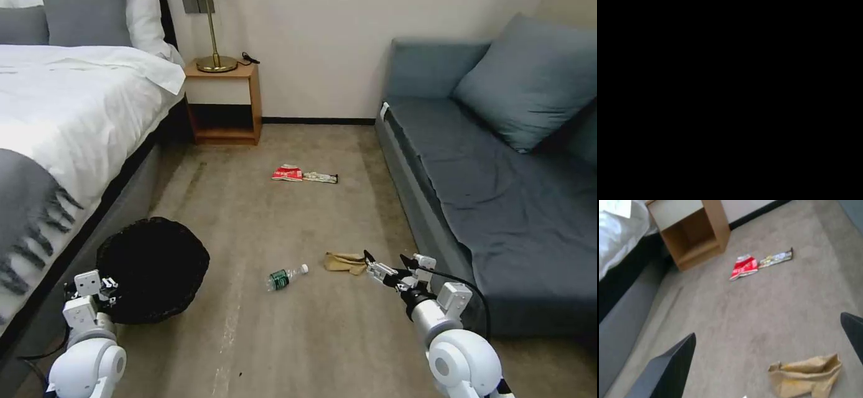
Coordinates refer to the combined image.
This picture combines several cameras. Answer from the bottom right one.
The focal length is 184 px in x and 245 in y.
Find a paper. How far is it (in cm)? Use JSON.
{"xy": [804, 377], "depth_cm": 46.0}
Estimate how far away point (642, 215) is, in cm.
112.8
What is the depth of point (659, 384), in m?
0.084
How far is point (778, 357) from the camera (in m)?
0.580
